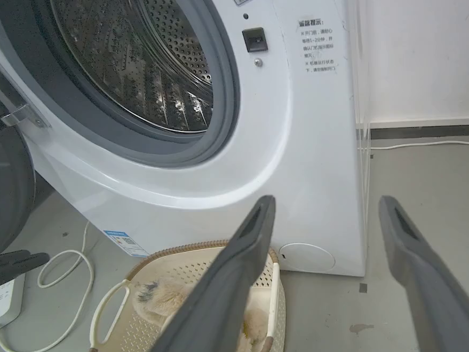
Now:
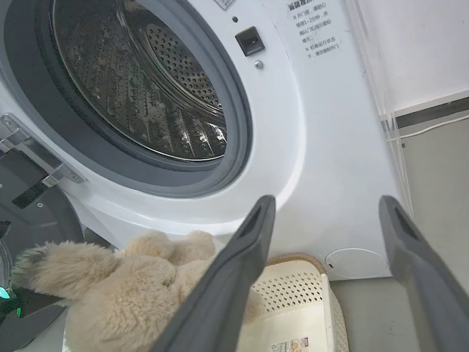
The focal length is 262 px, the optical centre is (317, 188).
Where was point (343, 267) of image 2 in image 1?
[293, 259]
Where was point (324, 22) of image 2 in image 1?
[327, 45]
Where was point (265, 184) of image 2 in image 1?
[239, 169]
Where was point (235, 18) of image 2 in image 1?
[245, 15]
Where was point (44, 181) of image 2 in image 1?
[3, 118]
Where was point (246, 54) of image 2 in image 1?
[249, 49]
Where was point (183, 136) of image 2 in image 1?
[158, 99]
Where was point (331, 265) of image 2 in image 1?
[283, 256]
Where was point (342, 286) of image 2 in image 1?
[289, 276]
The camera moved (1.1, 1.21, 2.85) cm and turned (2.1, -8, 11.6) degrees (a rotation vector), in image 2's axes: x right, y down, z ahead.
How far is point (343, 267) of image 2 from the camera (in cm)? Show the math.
Same point in image 1: (293, 259)
Lens distortion: small
With the camera's turn undone = (293, 259) rotated by (-2.1, 8, -11.6) degrees = (345, 269)
Parallax in x = 345 - 343 = 2 px, too small to triangulate
Depth by eye ~ 49.6 cm
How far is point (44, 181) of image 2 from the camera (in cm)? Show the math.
Same point in image 1: (3, 118)
Lens distortion: too large to triangulate
Depth by eye ~ 39.8 cm
